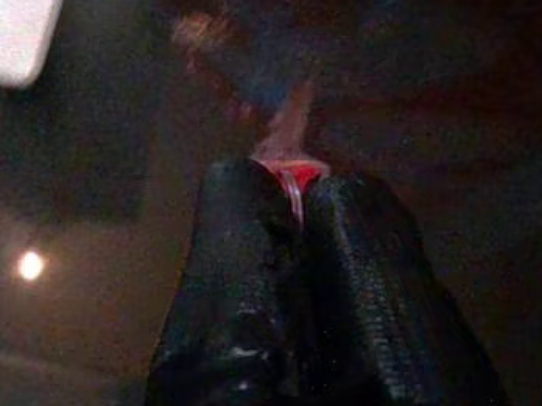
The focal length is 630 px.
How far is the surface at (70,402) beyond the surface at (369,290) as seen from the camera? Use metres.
0.055
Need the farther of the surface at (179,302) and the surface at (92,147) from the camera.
surface at (92,147)
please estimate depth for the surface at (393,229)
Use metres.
0.075
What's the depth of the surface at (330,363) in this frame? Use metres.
0.065
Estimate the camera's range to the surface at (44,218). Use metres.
0.131
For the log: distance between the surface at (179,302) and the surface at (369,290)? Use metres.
0.020
